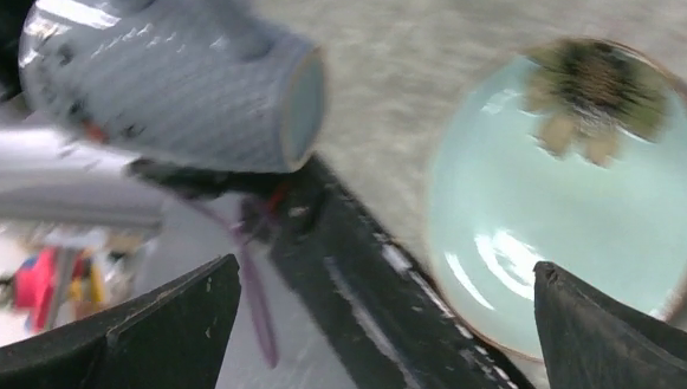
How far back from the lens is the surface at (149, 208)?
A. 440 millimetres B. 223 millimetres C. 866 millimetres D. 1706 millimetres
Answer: C.
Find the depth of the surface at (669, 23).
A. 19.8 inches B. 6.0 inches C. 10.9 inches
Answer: C.
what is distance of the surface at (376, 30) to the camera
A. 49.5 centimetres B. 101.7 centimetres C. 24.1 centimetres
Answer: A.
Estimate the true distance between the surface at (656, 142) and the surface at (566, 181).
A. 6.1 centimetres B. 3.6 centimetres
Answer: A.
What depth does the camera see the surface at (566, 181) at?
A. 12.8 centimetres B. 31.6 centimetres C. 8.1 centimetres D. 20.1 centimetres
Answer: B.
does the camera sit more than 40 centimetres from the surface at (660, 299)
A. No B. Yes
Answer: A.
